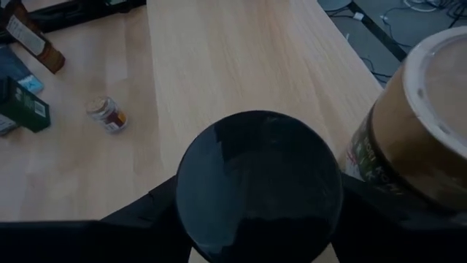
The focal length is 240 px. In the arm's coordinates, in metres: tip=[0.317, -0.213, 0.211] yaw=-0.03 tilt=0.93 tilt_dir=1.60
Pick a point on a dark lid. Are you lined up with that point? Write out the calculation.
Dark lid: at (259, 185)
Spot straight below the gripper: (258, 171)
Gap right in the image ≈ 0.000 m
Gap up in the image ≈ -0.019 m
Image right, in the arm's axes = (cos(yaw), sin(yaw)) = (cos(-0.03), sin(-0.03)) = (1.000, -0.030)
Image up, in the arm's axes = (-sin(yaw), cos(yaw)) = (0.030, 1.000)
Move = gap right × image right + gap up × image up = 0.000 × (1.000, -0.030) + (-0.019) × (0.030, 1.000) = (-0.001, -0.019) m
Goal = tip + move = (0.317, -0.213) + (-0.001, -0.019) = (0.316, -0.232) m
Distance to move = √((-0.001)² + (-0.019)²) = 0.019 m
Lined up (within 0.02 m)? 0.019 < 0.02, so yes
